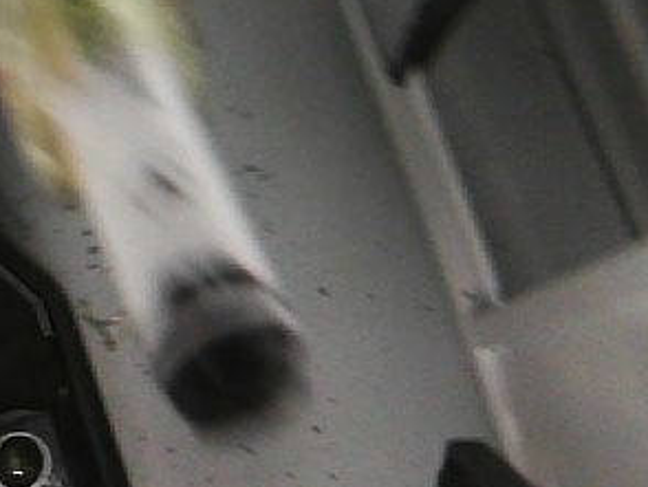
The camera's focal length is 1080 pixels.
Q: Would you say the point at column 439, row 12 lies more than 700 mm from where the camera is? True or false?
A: False
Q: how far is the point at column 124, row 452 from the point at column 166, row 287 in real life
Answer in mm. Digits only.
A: 956
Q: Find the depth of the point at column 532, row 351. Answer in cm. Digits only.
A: 59.5
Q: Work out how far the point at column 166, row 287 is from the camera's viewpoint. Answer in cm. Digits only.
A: 10.9
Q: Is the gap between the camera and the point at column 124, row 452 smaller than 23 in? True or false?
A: False
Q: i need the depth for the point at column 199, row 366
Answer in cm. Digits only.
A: 11.3
